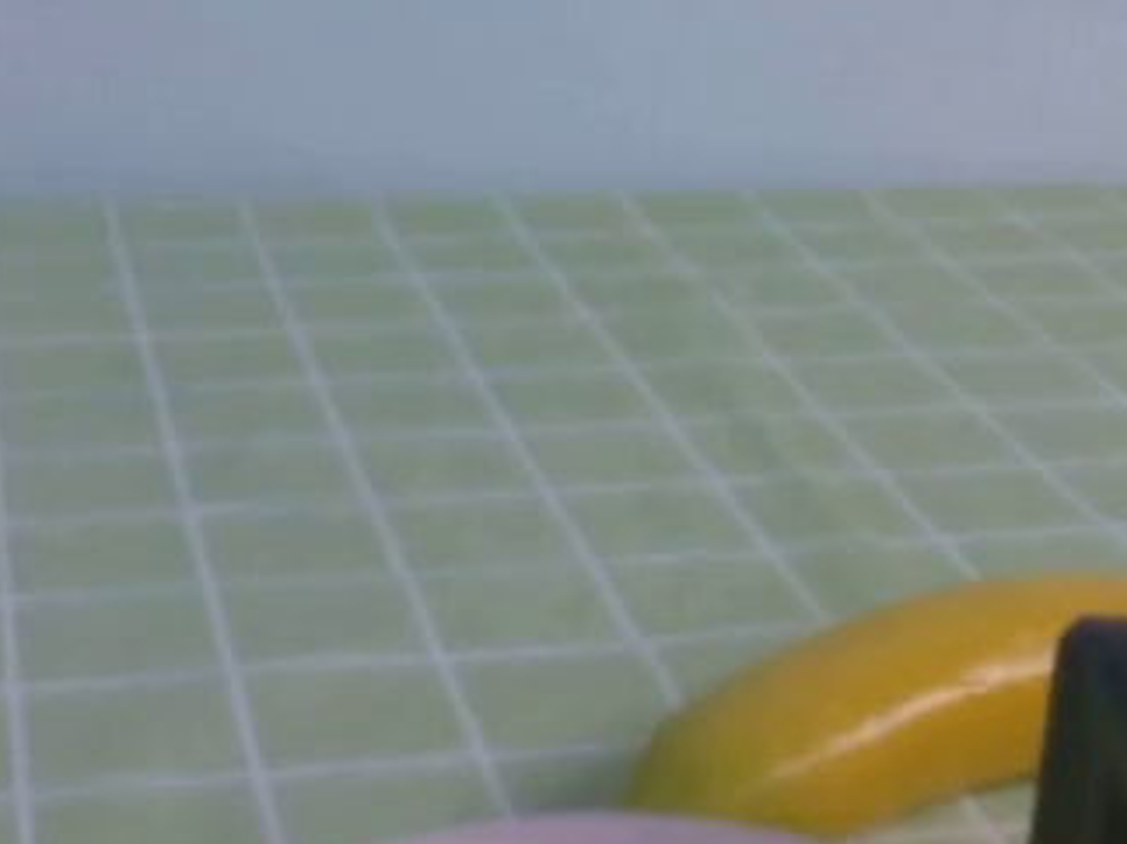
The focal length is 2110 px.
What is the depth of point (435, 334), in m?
0.677
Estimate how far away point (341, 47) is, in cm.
77.6
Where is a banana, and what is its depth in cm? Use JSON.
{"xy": [911, 705], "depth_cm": 43.2}
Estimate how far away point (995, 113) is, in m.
0.848
